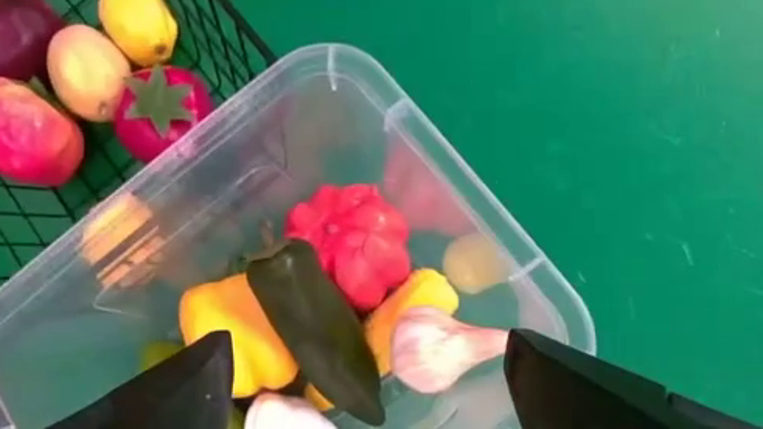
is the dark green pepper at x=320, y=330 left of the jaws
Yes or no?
Yes.
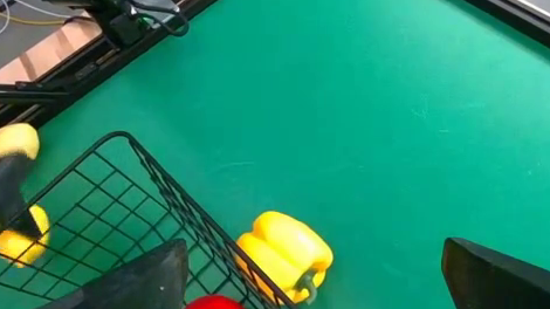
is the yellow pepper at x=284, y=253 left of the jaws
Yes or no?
Yes.
